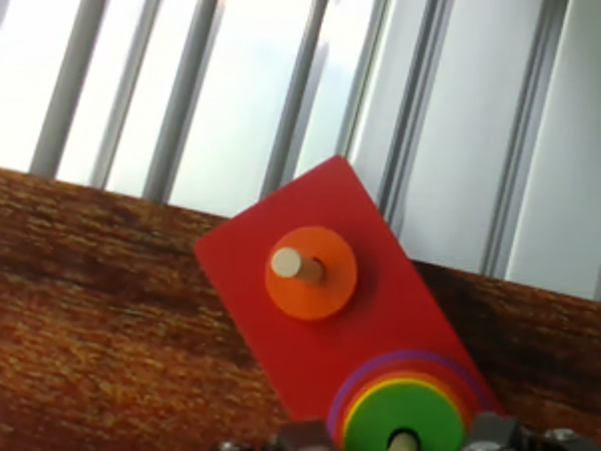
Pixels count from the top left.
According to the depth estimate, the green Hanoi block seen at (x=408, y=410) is 25.4 cm from the camera.
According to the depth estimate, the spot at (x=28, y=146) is 32.7 cm from the camera.
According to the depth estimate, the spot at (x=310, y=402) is 28.9 cm from the camera.
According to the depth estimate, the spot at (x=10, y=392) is 31.6 cm from the camera.
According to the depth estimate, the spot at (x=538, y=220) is 29.9 cm from the camera.
